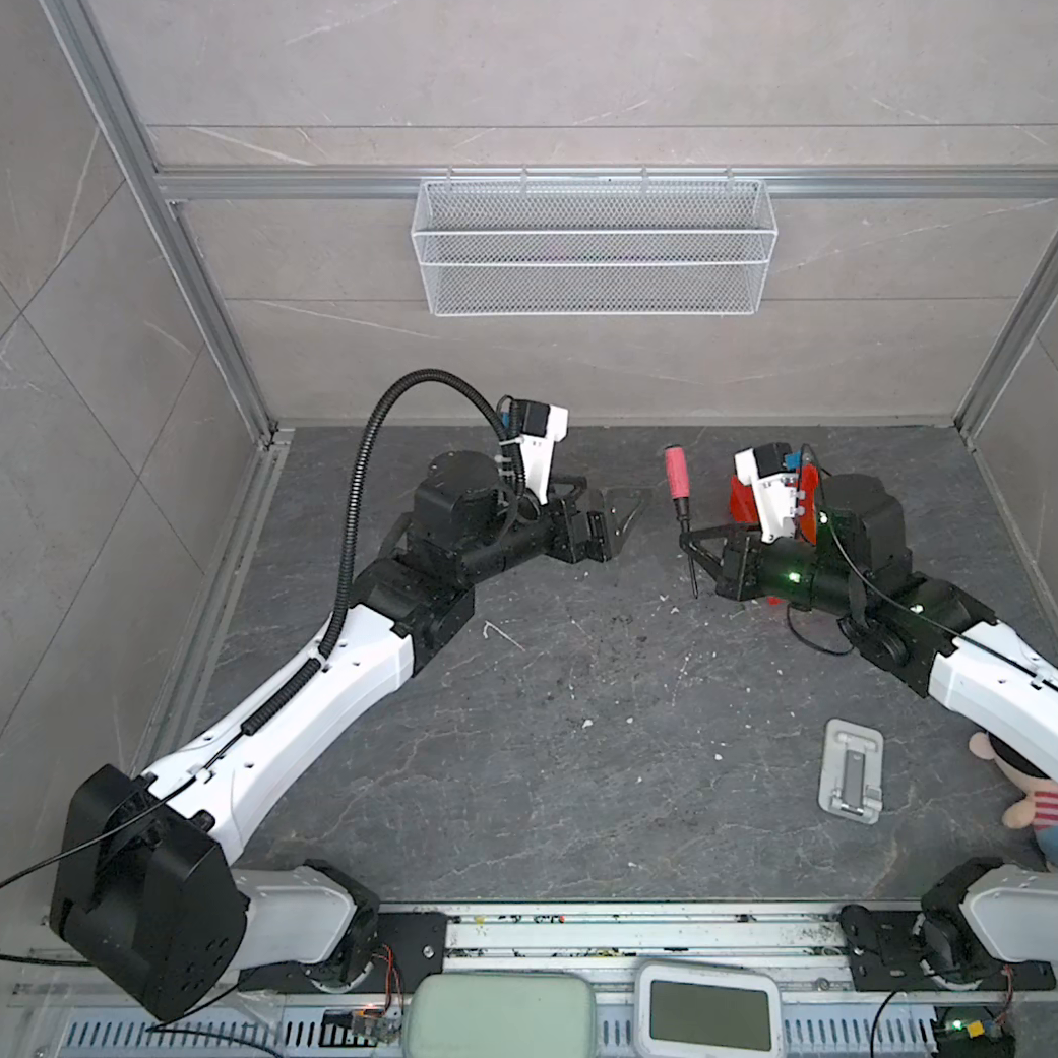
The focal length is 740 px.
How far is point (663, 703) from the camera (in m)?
0.93
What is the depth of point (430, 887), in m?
0.80
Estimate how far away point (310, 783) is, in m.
0.87
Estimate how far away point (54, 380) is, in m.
0.78
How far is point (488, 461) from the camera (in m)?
0.60
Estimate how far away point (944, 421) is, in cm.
127.0
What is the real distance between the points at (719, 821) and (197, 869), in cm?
59.4
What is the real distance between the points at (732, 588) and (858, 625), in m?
0.12
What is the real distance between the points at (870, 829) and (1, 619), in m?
0.94
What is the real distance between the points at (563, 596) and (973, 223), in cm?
75.0
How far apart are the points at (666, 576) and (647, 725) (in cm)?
22.0
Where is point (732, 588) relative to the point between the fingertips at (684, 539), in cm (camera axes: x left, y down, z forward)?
-3.1, 3.9, -9.5
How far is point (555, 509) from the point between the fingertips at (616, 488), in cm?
10.8
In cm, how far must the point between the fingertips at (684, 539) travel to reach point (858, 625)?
22.3
